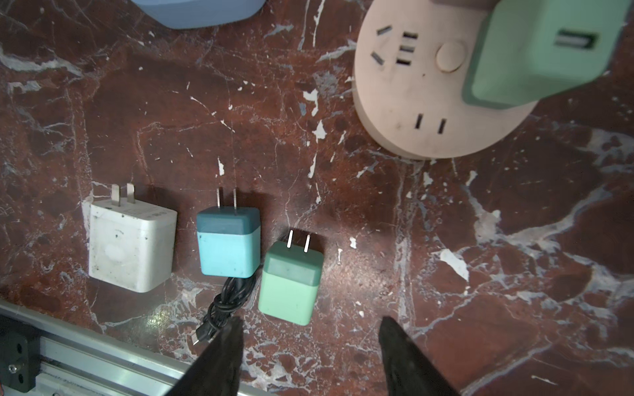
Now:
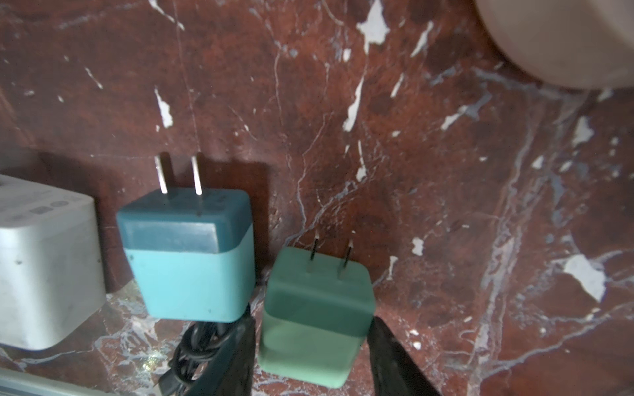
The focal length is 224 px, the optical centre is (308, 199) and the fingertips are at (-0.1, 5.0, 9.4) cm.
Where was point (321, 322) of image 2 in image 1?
[293, 276]
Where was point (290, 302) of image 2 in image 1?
[278, 265]
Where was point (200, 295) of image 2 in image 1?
[231, 259]
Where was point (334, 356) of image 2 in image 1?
[301, 300]
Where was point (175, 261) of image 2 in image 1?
[221, 239]
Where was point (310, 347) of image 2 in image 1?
[288, 294]
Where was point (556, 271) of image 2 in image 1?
[436, 260]
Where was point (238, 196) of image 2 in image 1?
[254, 209]
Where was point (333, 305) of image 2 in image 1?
[298, 266]
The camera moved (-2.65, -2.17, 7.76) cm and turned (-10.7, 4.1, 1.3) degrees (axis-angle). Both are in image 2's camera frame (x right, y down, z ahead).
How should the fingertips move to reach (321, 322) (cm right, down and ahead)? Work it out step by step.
In image 1: (293, 276)
Lens distortion: small
With the camera's turn undone = (293, 276) rotated by (10.7, -4.1, -1.3) degrees = (279, 232)
Shift in y = 232 - 322 = -90 px
Pixels from centre = 232 - 199 = 33 px
Depth = (focal length × move down - pixels from centre × move ahead) / shift = (224 × (-2.17) - 33 × 7.76) / (-90) = (-486.08 - 256.08) / (-90) = -742.16 / (-90) = 8.2 cm
Right of the camera ≈ 0.5 cm
Down from the camera ≈ 4.2 cm
Offset = (right, down, depth) - fingertips = (0.5, 4.2, 8.2) - (-0.1, 5.0, 9.4) = (0.6, -0.8, -1.2) cm
Between the fingers? maybe
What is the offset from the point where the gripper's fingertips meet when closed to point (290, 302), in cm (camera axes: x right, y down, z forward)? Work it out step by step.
In image 1: (278, 265)
Lens distortion: small
With the camera's turn undone = (278, 265) rotated by (10.7, -4.1, -1.3) degrees = (264, 223)
Shift in y = 223 - 302 = -79 px
Pixels from centre = 223 - 199 = 24 px
Depth = (focal length × move down - pixels from centre × move ahead) / shift = (224 × (-2.17) - 24 × 7.76) / (-79) = (-486.08 - 186.24) / (-79) = -672.32 / (-79) = 8.5 cm
Right of the camera ≈ -0.7 cm
Down from the camera ≈ 3.7 cm
Offset = (right, down, depth) - fingertips = (-0.7, 3.7, 8.5) - (-0.1, 5.0, 9.4) = (-0.6, -1.3, -0.9) cm
Between the fingers? maybe
